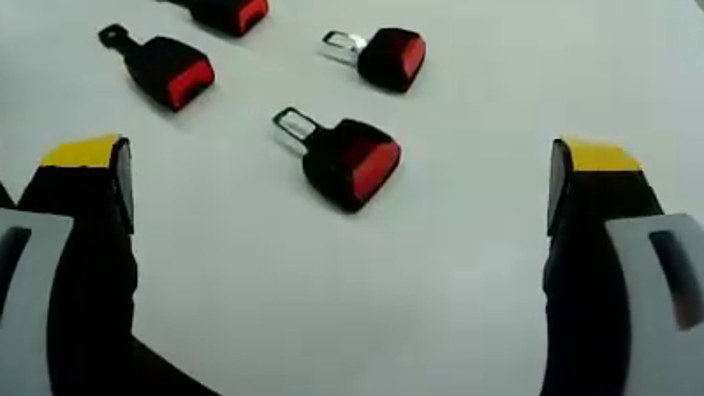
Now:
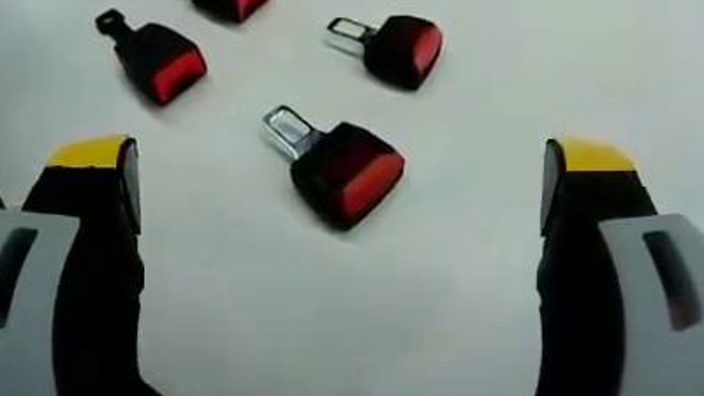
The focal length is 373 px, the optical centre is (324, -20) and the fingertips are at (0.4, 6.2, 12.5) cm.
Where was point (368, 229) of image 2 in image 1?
[372, 211]
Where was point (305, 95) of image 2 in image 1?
[306, 98]
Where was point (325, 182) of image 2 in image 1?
[339, 167]
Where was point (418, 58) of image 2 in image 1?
[406, 65]
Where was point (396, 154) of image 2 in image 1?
[394, 143]
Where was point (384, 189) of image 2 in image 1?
[385, 174]
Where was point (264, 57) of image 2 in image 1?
[264, 66]
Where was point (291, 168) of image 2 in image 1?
[302, 160]
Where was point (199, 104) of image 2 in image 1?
[208, 109]
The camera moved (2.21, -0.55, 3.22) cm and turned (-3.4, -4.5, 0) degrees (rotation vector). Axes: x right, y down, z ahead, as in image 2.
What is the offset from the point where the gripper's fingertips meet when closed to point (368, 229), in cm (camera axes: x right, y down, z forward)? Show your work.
In image 1: (372, 211)
Lens distortion: too large to triangulate
Depth by eye ≈ 17.3 cm
Right of the camera ≈ 2.5 cm
Down from the camera ≈ 13.9 cm
From the fingertips = (right, down, depth) − fingertips = (2.5, 13.9, 17.3) − (0.4, 6.2, 12.5) = (2.1, 7.7, 4.8) cm
If I closed now, would that point be between the fingertips? no
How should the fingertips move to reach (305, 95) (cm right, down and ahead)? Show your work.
In image 1: (306, 98)
Lens distortion: small
With the camera's turn undone = (306, 98) rotated by (3.4, 4.5, 0) degrees = (335, 74)
Shift in x = 335 − 305 = 30 px
Pixels from centre = 335 − 324 = 11 px
Depth = (focal length × move right − pixels from centre × move ahead) ÷ shift = (373 × 2.21 − 11 × 3.22) ÷ 30 = (824.33 − 35.42) ÷ 30 = 788.91 ÷ 30 = 26.3 cm
Right of the camera ≈ -1.4 cm
Down from the camera ≈ 8.4 cm
From the fingertips = (right, down, depth) − fingertips = (-1.4, 8.4, 26.3) − (0.4, 6.2, 12.5) = (-1.8, 2.2, 13.8) cm
If I closed now, would that point be between the fingertips? no
